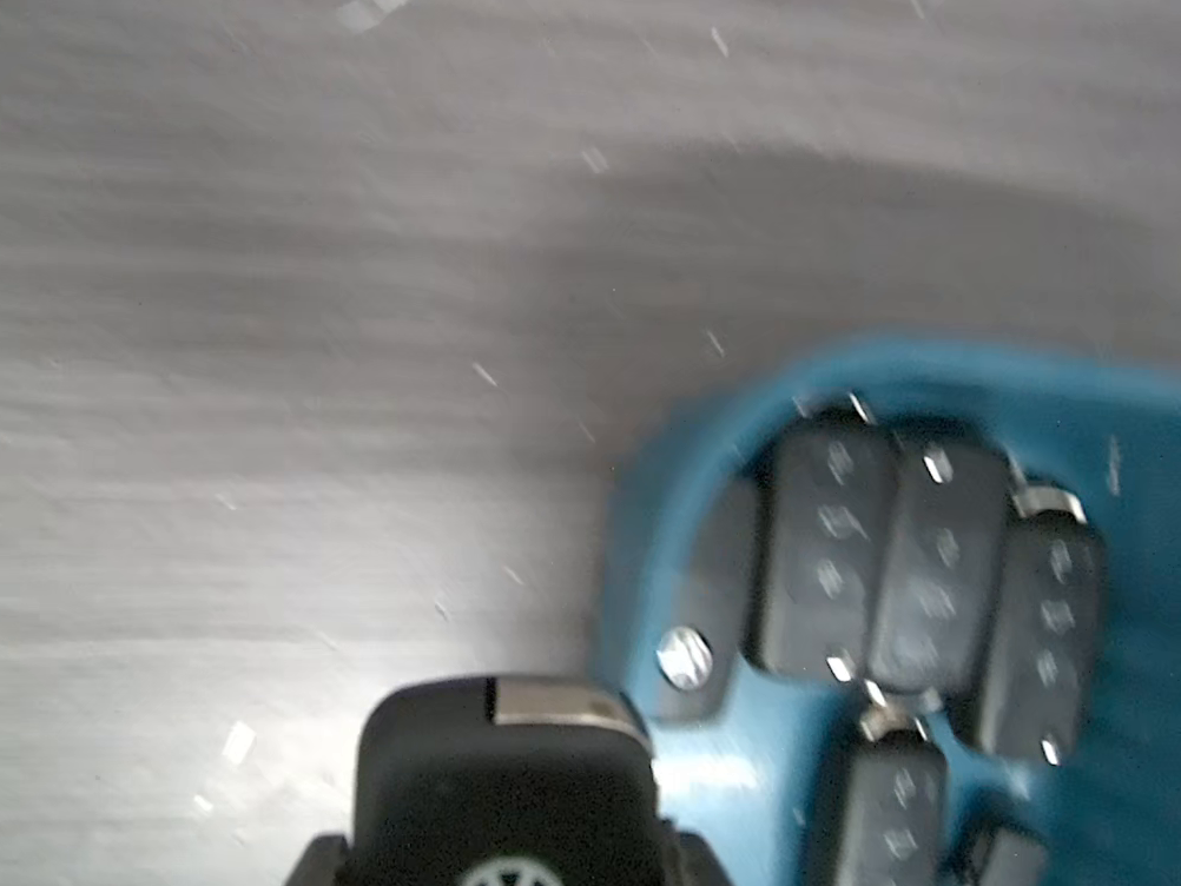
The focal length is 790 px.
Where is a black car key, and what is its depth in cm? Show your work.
Position in the image: (830, 498)
Endpoints: (813, 679), (839, 418)
Span in the image = sqrt((839 - 813)^2 + (679 - 418)^2) = 262 px
Physical span: about 5.9 cm
Depth = focal length * physical span / span in the image = 790 * 5.9 / 262 = 17.8 cm
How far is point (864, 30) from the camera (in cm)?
20.4
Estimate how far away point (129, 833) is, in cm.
19.3
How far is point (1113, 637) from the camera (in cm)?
20.3
